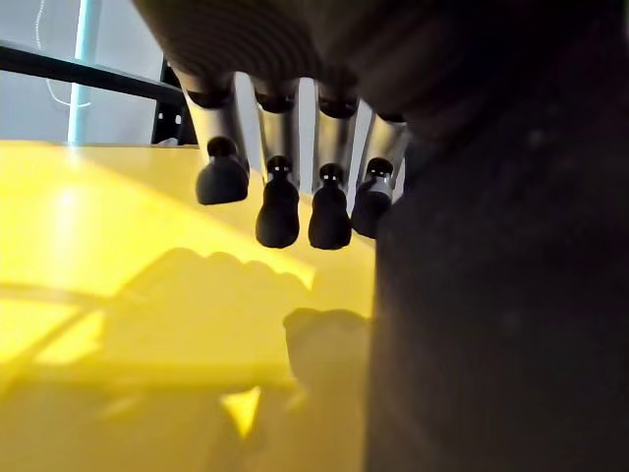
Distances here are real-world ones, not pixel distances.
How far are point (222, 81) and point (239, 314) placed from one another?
8.3cm

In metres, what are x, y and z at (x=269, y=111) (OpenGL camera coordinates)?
(-0.017, 0.046, -0.099)

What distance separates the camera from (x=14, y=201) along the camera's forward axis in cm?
11.0

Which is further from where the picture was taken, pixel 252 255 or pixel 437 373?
pixel 252 255

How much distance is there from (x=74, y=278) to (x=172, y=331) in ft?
0.129

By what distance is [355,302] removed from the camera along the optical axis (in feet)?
0.494

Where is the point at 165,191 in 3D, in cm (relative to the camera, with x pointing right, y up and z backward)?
(-10.5, 4.2, -20.8)

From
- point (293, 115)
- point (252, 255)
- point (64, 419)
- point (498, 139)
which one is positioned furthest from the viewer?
point (252, 255)

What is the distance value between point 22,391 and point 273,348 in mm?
70

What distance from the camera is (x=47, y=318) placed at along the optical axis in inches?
3.65

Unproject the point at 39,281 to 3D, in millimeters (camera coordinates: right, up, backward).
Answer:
(-94, -9, -103)

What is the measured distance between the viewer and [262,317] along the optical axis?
0.417ft

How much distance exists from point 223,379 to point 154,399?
0.067 ft

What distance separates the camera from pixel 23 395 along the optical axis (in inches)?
2.84

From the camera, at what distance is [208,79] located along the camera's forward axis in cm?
7.1

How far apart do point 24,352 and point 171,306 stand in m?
0.042

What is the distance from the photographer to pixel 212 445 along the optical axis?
0.075m

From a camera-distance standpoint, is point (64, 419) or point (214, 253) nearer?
point (64, 419)

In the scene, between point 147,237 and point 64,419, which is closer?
point 64,419

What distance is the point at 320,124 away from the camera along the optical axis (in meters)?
0.106

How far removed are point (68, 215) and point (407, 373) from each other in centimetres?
13.5

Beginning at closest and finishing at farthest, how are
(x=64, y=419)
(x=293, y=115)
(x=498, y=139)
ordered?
(x=498, y=139) → (x=64, y=419) → (x=293, y=115)

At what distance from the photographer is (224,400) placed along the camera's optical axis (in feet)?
0.310
